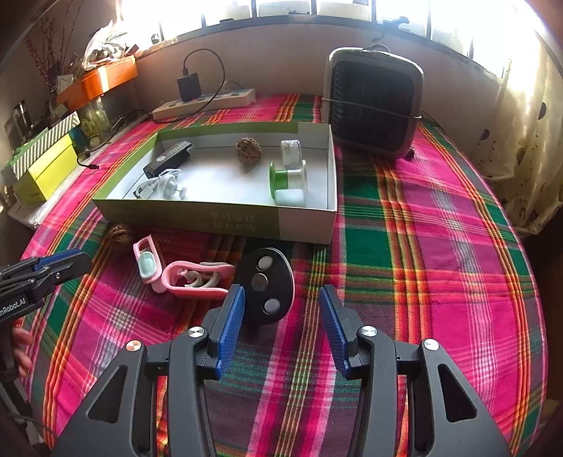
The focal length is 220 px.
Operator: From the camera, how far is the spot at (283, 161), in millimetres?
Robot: 218
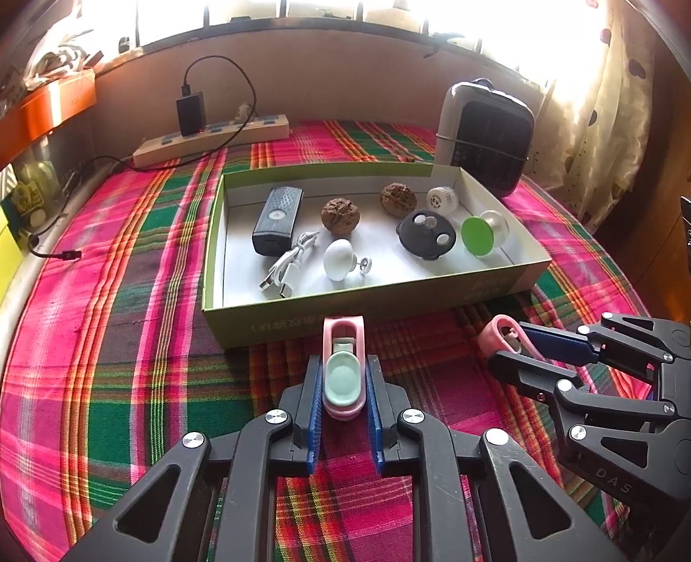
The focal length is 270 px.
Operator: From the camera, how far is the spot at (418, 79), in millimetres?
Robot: 434
